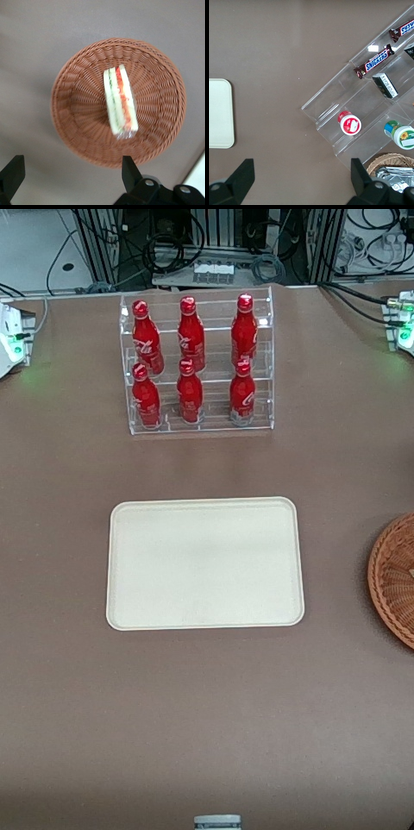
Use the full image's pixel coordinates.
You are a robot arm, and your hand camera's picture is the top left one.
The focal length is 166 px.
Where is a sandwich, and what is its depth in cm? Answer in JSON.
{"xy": [120, 102], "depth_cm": 31.4}
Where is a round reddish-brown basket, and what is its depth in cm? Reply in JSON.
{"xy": [73, 115], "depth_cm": 41.6}
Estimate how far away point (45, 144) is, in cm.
45.4
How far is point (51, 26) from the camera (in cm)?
38.2
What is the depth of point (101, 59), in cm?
37.8
